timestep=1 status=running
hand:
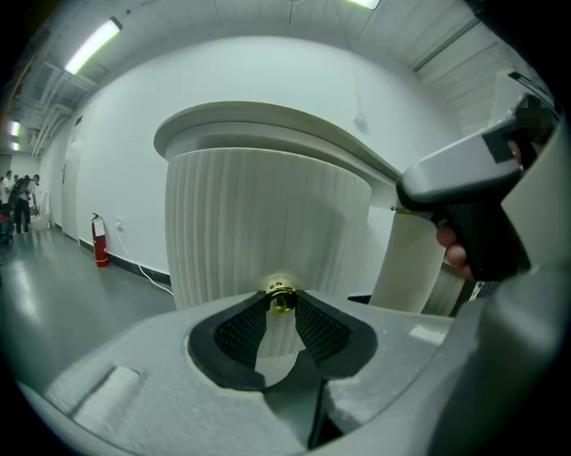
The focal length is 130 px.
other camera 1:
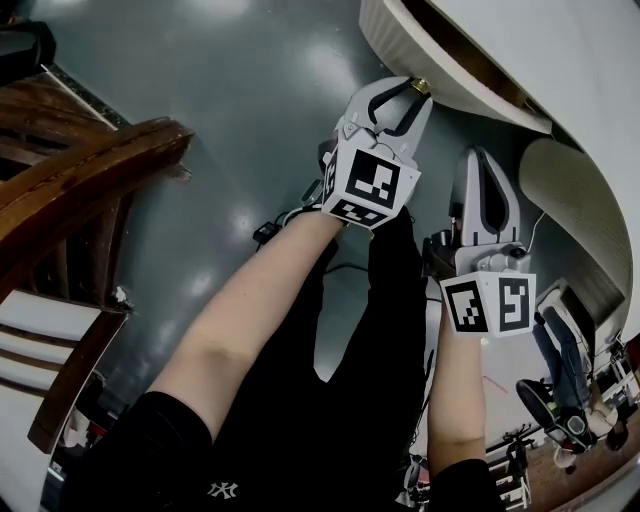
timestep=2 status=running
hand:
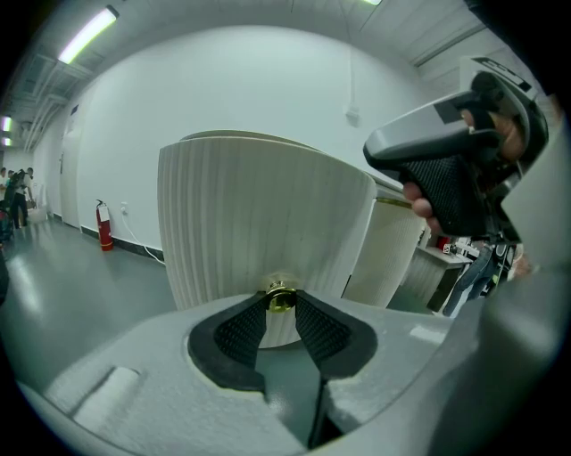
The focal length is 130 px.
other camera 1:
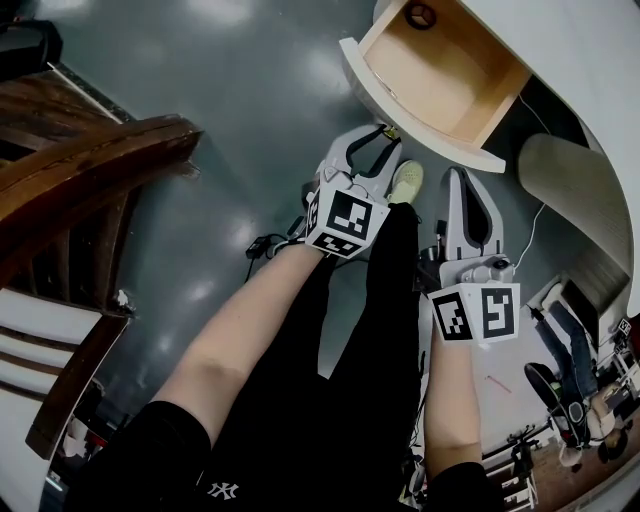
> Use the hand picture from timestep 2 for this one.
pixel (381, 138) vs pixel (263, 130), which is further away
pixel (263, 130)
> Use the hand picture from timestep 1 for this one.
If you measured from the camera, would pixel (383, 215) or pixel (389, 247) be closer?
pixel (389, 247)
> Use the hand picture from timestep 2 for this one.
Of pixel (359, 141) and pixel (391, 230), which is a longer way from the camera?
pixel (359, 141)
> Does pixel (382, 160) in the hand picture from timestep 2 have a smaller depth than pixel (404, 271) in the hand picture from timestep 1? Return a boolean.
true
